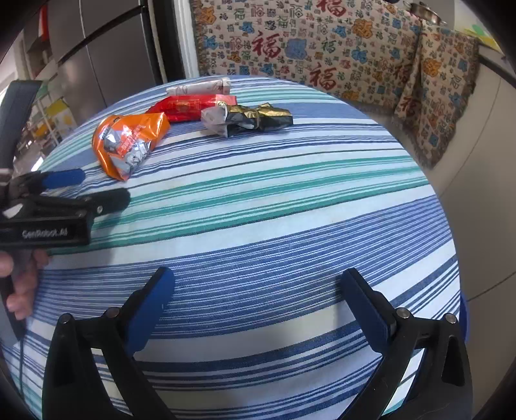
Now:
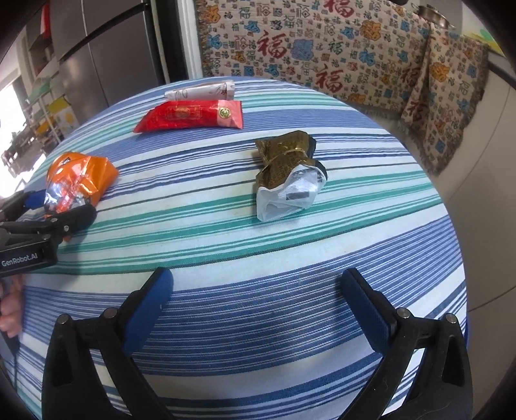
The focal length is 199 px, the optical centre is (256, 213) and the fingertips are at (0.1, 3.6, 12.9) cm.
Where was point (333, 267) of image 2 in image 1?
[321, 233]
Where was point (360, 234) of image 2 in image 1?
[346, 206]
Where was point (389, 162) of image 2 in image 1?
[375, 148]
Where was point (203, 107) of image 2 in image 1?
[201, 101]
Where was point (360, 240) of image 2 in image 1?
[346, 211]
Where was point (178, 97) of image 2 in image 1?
[179, 92]
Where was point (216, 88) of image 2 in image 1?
[214, 84]
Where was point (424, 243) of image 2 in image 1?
[410, 217]
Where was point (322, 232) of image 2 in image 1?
[310, 204]
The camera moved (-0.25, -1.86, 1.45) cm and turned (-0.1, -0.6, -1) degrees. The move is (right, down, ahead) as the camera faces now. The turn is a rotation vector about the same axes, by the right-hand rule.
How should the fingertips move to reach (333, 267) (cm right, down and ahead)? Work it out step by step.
Match in image 1: (321, 233)
Lens distortion: too large to triangulate
Estimated depth ≈ 11.1 cm
Right of the camera ≈ 4.7 cm
Down from the camera ≈ 3.3 cm
Offset = (right, down, depth) − fingertips = (4.7, 3.3, 11.1) − (0.1, 3.6, 12.9) = (4.6, -0.3, -1.8) cm
Is that point where the fingertips would close? maybe
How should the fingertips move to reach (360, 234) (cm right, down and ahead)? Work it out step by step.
Match in image 1: (346, 206)
Lens distortion: noticeable, but triangulation still works here
Without the rotation = (346, 206) rotated by (0.1, 0.6, 1) degrees = (349, 207)
Shift in y = 207 − 234 = -27 px
Pixels from centre = 207 − 213 = -6 px
Depth = (focal length × move down − pixels from centre × move ahead) ÷ shift = (199 × (-1.86) − (-6) × 1.45) ÷ (-27) = (-370.14 − (-8.7)) ÷ (-27) = -361.44 ÷ (-27) = 13.4 cm
Right of the camera ≈ 7.8 cm
Down from the camera ≈ 1.6 cm
Offset = (right, down, depth) − fingertips = (7.8, 1.6, 13.4) − (0.1, 3.6, 12.9) = (7.7, -2.0, 0.5) cm
Is that point where the fingertips would close? no
